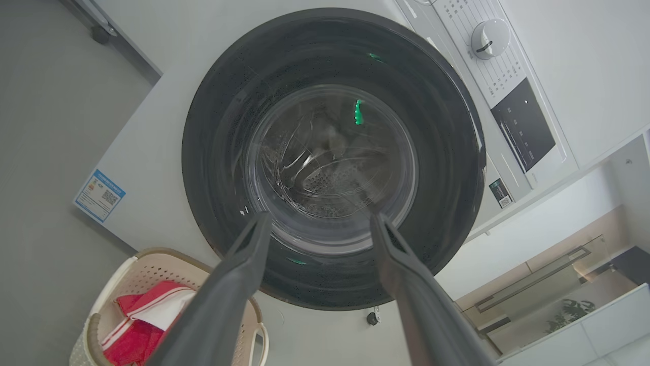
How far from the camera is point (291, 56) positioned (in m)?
0.353

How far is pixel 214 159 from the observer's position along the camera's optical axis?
395 millimetres

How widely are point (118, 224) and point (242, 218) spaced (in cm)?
24.9

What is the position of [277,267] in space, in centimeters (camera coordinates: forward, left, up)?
(45.3, 8.8, -12.7)

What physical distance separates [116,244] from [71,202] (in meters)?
0.114

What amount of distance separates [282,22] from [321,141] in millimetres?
188

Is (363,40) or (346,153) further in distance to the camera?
(346,153)

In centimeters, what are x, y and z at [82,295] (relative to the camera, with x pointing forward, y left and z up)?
(43.0, 44.3, -17.5)

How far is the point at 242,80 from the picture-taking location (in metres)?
0.355

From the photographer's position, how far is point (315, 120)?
1.406 feet

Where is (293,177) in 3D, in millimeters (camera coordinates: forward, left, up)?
(470, 60, 40)

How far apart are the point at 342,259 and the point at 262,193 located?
19.4 cm

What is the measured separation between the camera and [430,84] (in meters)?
0.341

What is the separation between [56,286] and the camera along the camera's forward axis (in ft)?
1.323

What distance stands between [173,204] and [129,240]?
0.420ft

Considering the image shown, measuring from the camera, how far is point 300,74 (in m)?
0.376

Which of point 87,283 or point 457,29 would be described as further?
point 87,283

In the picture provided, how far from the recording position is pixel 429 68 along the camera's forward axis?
1.081 ft

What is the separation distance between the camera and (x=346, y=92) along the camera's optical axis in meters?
0.404

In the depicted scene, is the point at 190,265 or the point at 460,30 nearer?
the point at 460,30

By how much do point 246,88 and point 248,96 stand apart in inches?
0.50
